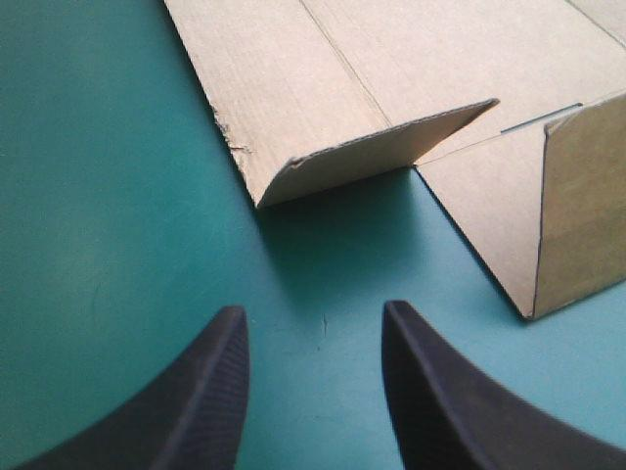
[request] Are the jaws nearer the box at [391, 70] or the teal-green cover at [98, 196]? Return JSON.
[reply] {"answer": "teal-green cover"}
